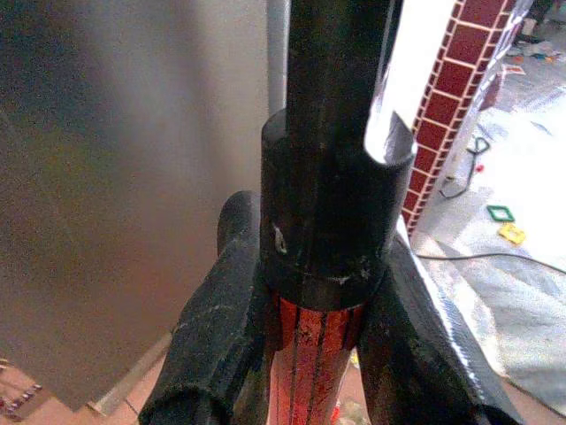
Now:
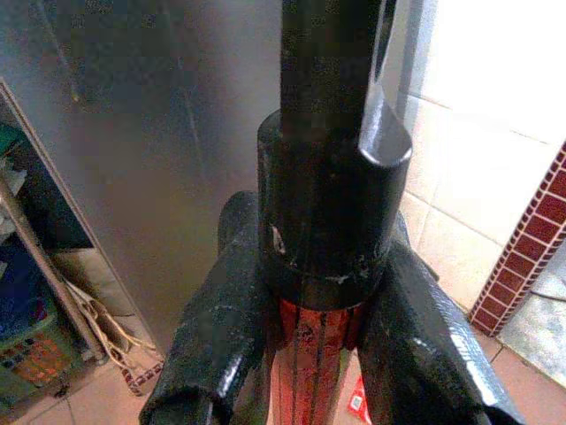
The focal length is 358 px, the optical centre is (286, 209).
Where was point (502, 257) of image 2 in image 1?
hidden
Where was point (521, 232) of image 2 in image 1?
hidden
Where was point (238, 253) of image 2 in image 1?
on the gripper
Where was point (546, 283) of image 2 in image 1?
[425, 245]
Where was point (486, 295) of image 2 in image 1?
hidden
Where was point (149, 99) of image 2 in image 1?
out of view
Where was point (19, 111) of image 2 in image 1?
out of view
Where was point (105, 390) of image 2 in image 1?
out of view
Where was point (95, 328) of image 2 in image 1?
out of view
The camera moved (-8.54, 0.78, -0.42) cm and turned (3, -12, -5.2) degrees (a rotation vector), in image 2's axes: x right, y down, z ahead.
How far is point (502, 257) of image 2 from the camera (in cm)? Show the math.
In image 1: hidden, so can't triangulate
Depth by eye ≈ 73.6 cm
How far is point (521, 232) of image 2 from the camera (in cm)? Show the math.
In image 1: hidden, so can't triangulate
Depth by eye ≈ 67.8 cm
